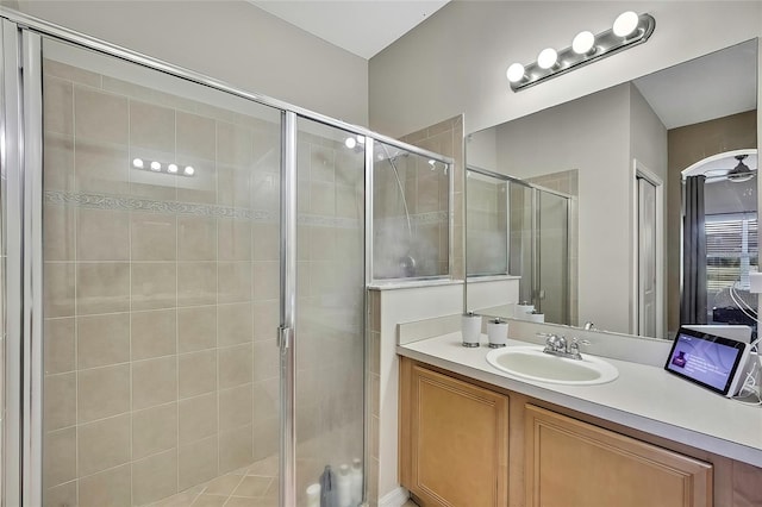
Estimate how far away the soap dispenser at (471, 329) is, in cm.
161.3
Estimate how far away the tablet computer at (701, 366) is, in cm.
110.0
